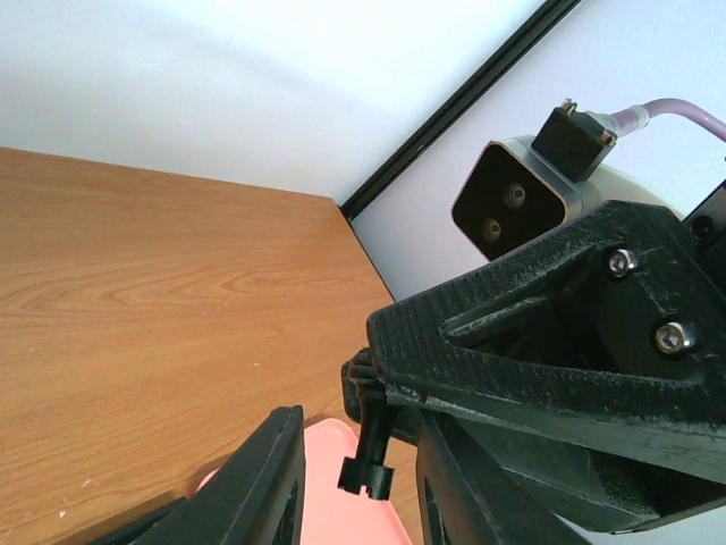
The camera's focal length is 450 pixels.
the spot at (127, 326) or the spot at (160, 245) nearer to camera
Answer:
the spot at (127, 326)
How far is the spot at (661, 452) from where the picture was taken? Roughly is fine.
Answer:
approx. 8 cm
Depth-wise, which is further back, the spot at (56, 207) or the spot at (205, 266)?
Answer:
the spot at (205, 266)
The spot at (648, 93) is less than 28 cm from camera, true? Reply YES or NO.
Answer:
NO
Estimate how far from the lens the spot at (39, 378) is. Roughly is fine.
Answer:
approx. 36 cm
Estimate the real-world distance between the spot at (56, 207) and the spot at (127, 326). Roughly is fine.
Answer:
approx. 15 cm
